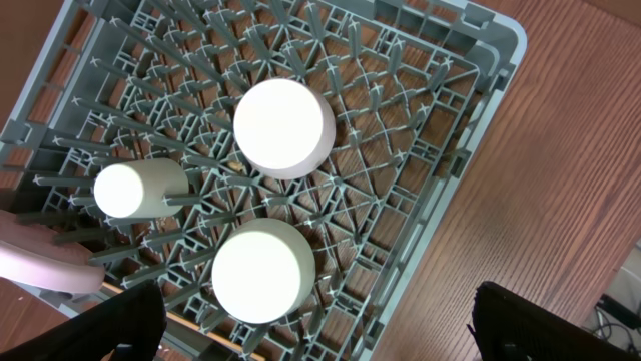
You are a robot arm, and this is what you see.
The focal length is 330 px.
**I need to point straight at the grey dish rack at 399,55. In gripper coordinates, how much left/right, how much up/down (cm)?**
It's 8.9cm to the right and 4.6cm up.

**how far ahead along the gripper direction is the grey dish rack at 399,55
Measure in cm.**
31.7cm along the approach axis.

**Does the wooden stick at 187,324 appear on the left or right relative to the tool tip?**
Confirmed: left.

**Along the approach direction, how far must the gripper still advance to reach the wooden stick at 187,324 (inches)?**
8.9in in the pointing direction.

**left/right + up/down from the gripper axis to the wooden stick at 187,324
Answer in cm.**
It's 16.8cm to the left and 27.1cm down.

